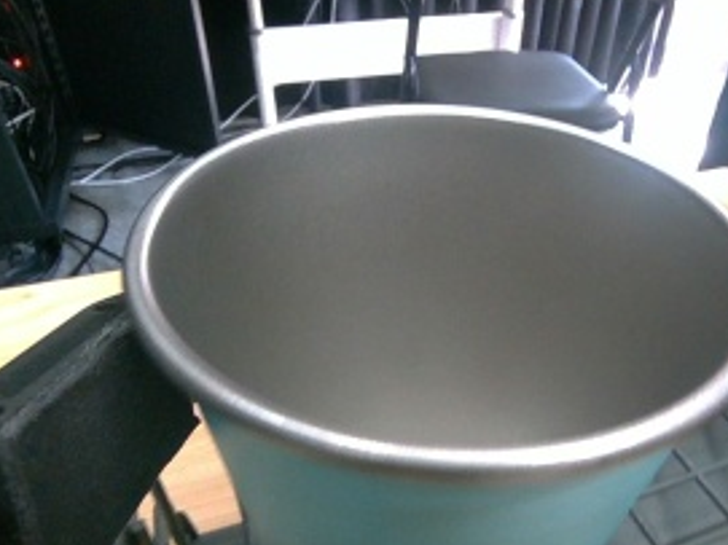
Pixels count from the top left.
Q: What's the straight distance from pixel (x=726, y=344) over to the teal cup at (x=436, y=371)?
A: 0.07 m
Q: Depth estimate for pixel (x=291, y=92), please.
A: 1.95 m
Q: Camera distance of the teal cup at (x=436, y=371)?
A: 0.13 m
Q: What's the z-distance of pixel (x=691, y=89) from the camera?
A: 2.06 m
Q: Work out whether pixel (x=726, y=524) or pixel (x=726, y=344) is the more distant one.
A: Pixel (x=726, y=524)
